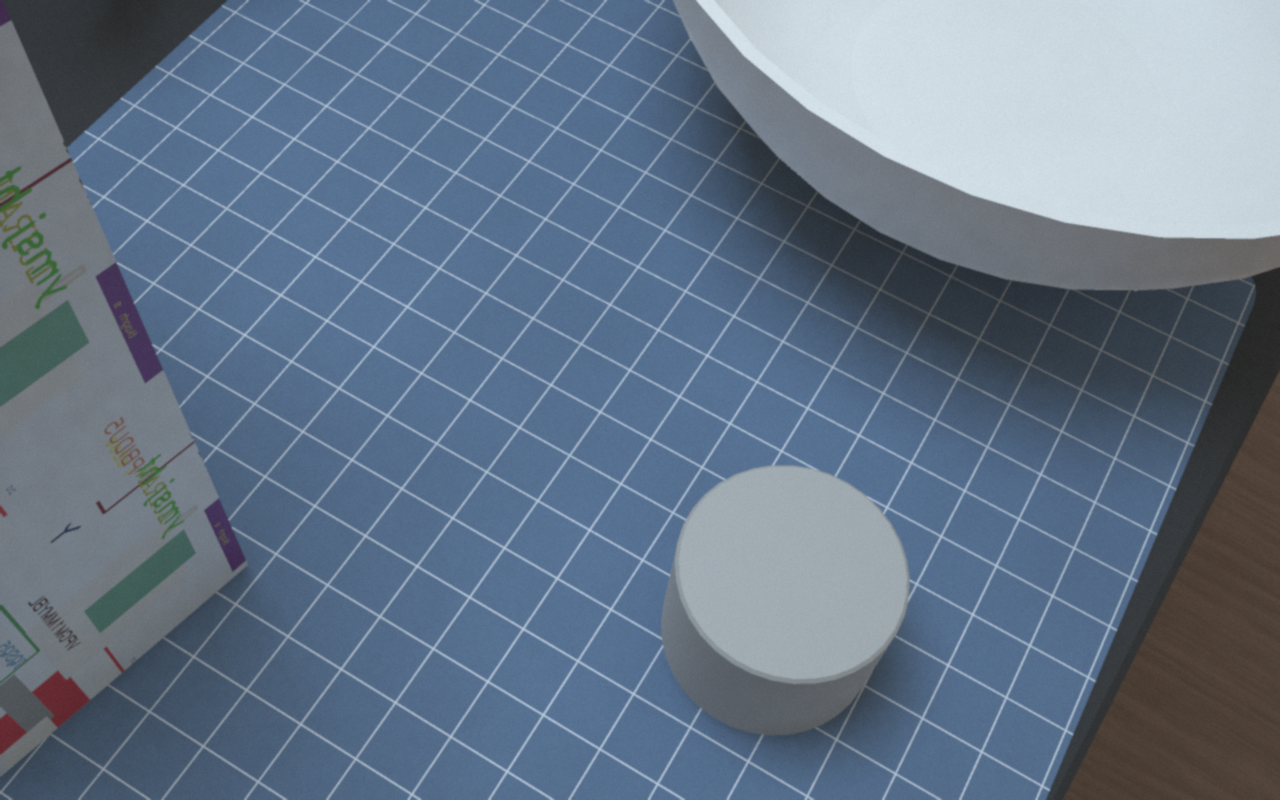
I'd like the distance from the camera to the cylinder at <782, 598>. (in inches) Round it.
9 inches

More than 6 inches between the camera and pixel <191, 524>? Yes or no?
yes

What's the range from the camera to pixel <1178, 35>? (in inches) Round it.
14 inches

